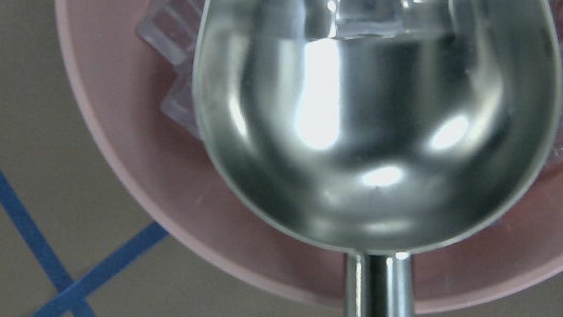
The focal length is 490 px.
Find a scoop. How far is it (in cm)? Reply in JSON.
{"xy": [379, 143], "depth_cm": 13.7}
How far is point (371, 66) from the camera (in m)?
0.15
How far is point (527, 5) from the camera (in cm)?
14.8
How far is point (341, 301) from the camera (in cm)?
13.8
